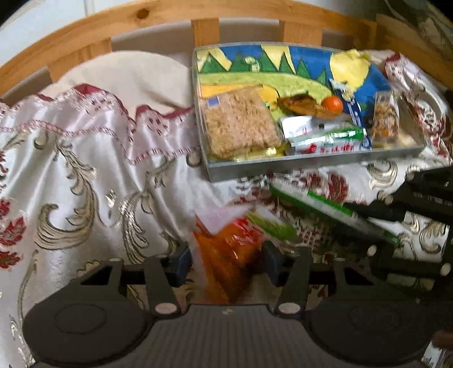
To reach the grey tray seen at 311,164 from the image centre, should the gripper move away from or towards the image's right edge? towards
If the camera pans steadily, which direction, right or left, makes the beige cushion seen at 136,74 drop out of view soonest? right
